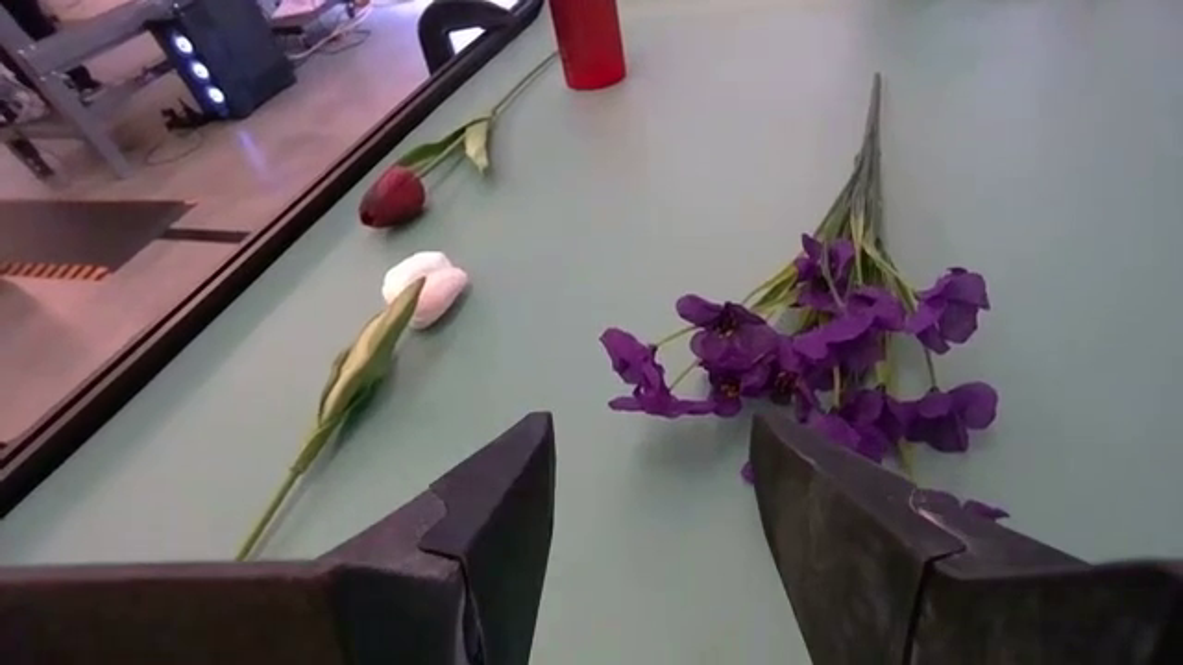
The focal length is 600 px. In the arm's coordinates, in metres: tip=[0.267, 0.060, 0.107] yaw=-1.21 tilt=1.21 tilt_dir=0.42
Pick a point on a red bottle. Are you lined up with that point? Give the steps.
Red bottle: at (605, 56)
Where the gripper would land if lowered vertically: below the picture
Gap right in the picture: about -0.014 m
Gap up in the picture: about 0.433 m
Picture right, in the arm's axes = (cos(yaw), sin(yaw)) = (cos(-1.21), sin(-1.21)) = (0.353, -0.936)
Picture up, in the arm's axes = (-sin(yaw), cos(yaw)) = (0.936, 0.353)
Move = gap right * picture right + gap up * picture up = -0.014 * (0.353, -0.936) + 0.433 * (0.936, 0.353) = (0.400, 0.166) m
Target = tip + move = (0.267, 0.060) + (0.400, 0.166) = (0.667, 0.226) m
Distance to move = sqrt(0.400^2 + 0.166^2) = 0.433 m
Lined up (within 0.02 m)? 0.433 >= 0.02, so no
